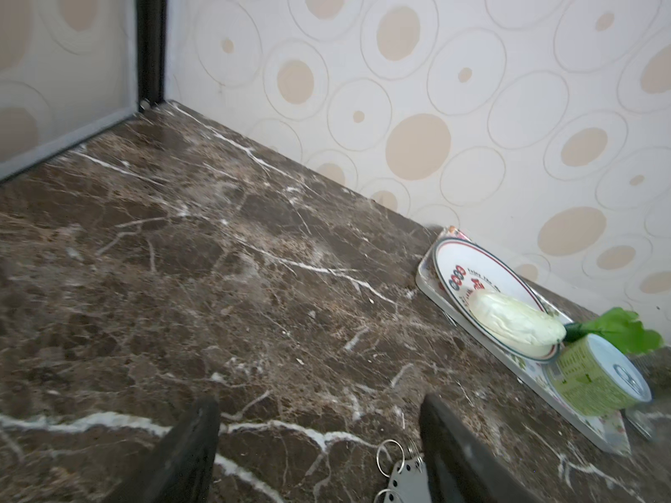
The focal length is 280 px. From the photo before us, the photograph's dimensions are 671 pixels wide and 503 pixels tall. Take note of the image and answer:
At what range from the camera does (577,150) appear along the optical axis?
0.472 meters

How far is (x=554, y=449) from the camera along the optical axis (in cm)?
31.3

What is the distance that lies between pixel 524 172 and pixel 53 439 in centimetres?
63.2

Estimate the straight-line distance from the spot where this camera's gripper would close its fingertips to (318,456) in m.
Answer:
0.140

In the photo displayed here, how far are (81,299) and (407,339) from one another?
300 millimetres

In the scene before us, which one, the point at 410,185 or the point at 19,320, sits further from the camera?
the point at 410,185

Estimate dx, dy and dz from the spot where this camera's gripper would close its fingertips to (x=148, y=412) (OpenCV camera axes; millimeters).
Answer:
(-113, 46, 78)

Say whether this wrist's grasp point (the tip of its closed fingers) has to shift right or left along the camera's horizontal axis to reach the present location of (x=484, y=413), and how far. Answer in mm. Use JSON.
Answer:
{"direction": "right", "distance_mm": 160}

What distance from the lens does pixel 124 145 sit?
31.5 cm

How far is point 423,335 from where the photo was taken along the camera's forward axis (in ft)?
1.097

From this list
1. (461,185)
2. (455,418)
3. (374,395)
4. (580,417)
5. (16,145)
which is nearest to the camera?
(455,418)

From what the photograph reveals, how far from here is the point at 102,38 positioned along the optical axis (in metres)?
0.339

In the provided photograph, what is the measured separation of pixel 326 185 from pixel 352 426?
0.334 m

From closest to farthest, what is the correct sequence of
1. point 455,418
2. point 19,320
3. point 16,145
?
point 455,418, point 19,320, point 16,145

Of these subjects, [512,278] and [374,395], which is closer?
[374,395]

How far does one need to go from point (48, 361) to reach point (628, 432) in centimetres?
62.4

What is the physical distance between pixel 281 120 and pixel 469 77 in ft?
0.959

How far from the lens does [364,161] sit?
50.5 centimetres

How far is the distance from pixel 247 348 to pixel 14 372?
140 mm

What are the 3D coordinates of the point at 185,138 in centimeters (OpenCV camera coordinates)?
(-20.9, -14.6, 37.7)

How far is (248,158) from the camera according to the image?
16.31 inches

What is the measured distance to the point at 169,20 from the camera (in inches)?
15.70

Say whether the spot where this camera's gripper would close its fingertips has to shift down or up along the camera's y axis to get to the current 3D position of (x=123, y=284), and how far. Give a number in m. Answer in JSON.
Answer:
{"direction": "up", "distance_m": 0.026}

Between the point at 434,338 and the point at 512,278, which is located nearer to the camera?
the point at 434,338

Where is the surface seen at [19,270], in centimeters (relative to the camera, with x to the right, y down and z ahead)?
(-22.9, 1.3, 18.7)

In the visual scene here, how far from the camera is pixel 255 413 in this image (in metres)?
0.201

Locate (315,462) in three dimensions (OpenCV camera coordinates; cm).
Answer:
(-1.5, 14.0, 19.9)
